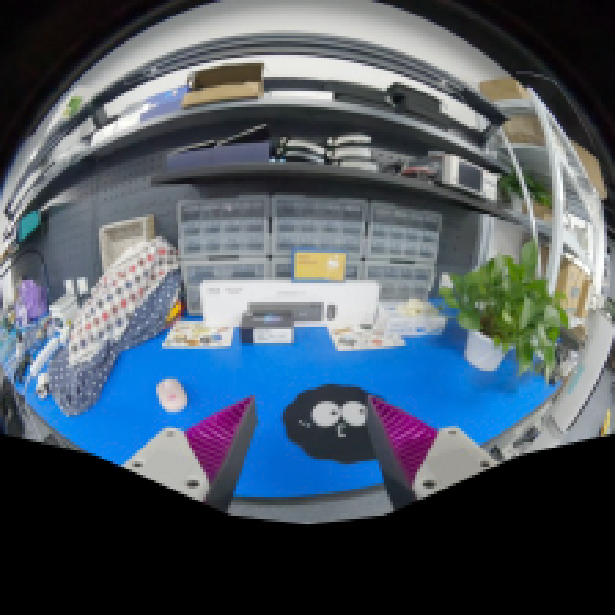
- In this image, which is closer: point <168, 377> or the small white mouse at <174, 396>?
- the small white mouse at <174, 396>
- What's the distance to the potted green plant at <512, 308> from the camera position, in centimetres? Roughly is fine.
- 41 centimetres
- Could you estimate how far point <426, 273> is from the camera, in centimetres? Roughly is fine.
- 79 centimetres
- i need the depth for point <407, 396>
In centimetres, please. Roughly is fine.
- 47 centimetres
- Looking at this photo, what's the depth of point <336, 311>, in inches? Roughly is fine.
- 29 inches
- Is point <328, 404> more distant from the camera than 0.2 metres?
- yes
